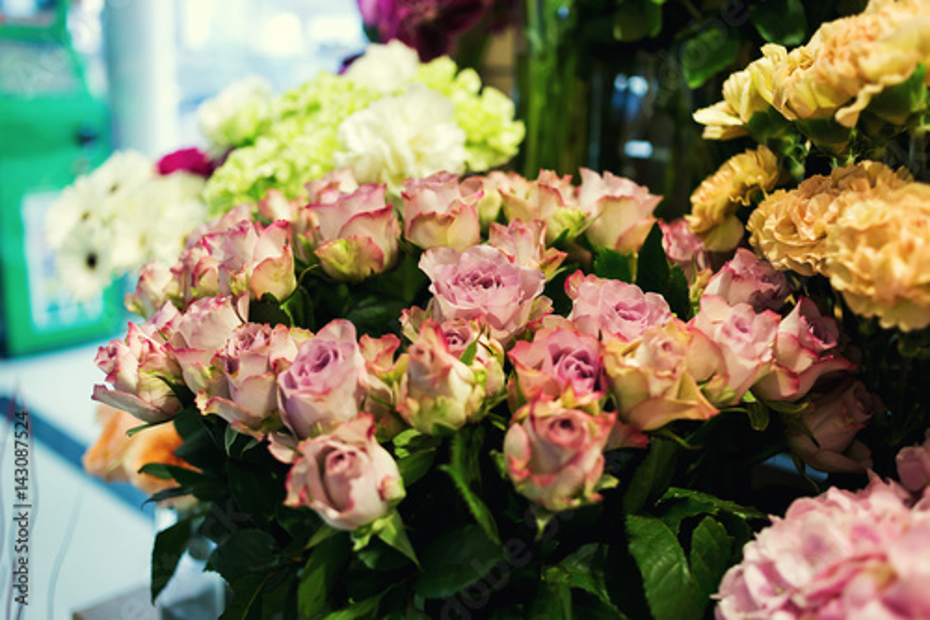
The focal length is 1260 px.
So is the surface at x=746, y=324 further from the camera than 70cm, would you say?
No.
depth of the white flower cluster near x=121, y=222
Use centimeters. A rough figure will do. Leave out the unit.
79
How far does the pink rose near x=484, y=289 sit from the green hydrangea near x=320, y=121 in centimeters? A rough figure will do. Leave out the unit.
25
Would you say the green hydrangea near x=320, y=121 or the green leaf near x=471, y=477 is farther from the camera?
green hydrangea
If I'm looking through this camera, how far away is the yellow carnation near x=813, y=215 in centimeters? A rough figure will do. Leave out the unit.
49
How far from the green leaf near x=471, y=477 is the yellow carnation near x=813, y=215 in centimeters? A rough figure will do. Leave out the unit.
17
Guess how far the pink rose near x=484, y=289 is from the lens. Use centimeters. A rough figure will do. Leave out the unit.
50
